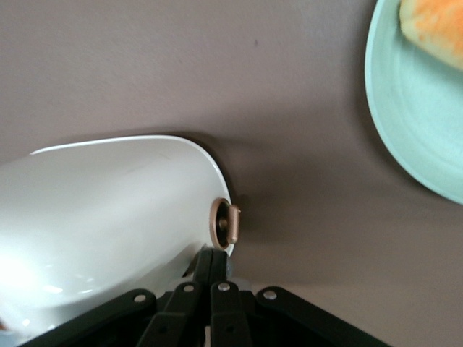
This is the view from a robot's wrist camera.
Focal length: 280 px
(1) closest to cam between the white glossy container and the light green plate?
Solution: The white glossy container
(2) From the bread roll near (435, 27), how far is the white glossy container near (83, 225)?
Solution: 20.2cm
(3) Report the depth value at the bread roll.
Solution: 14.5cm
